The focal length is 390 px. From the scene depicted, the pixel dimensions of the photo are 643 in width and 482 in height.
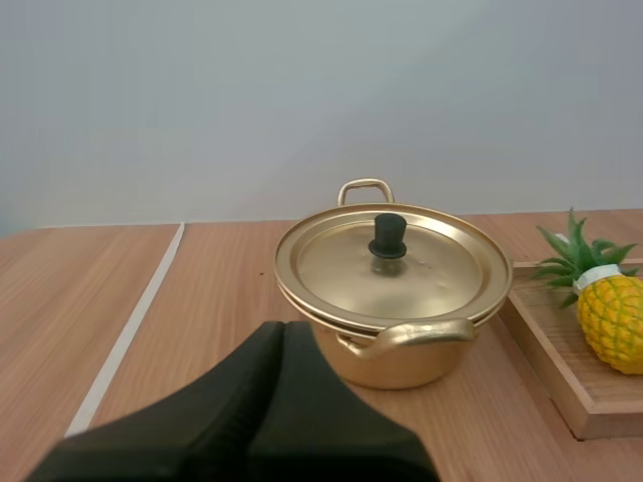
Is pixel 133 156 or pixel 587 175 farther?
pixel 587 175

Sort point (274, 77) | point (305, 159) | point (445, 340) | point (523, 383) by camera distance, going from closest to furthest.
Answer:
point (445, 340) < point (523, 383) < point (274, 77) < point (305, 159)

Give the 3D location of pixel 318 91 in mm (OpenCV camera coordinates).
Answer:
(-10, -160, 422)

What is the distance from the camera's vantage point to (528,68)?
1.382 feet

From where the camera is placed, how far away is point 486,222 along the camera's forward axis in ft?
1.603

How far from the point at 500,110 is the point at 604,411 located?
0.331 m

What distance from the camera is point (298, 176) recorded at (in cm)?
47.2

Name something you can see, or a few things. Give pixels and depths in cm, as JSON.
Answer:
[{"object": "golden pot", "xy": [394, 302], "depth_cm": 24.1}, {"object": "lid", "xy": [394, 263], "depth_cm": 27.2}]

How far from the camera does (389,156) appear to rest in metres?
0.465

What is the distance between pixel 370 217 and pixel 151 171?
275 mm

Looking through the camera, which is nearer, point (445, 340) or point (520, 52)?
point (445, 340)

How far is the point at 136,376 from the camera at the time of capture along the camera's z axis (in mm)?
283

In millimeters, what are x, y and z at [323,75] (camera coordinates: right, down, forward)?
(-6, -174, 413)

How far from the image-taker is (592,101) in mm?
444

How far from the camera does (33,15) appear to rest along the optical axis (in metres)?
0.370

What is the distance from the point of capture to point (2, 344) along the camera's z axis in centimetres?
31.1

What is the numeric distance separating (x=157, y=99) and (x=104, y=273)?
19.1 centimetres

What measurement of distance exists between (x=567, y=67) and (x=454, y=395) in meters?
0.377
